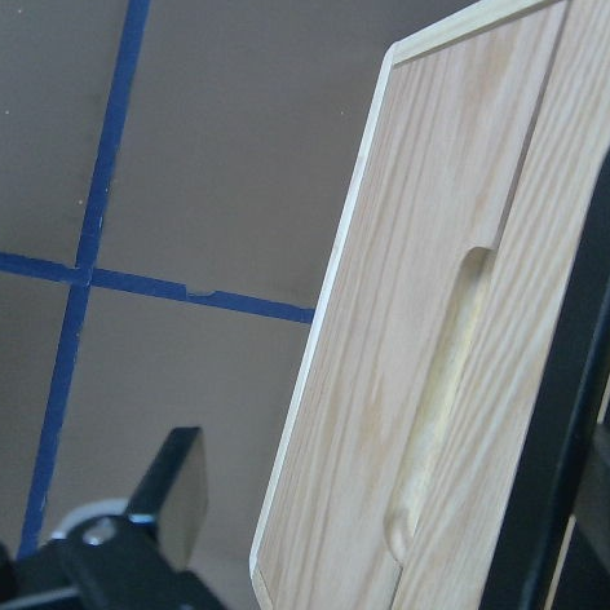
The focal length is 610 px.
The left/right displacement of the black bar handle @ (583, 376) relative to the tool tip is 0.041 m to the right.
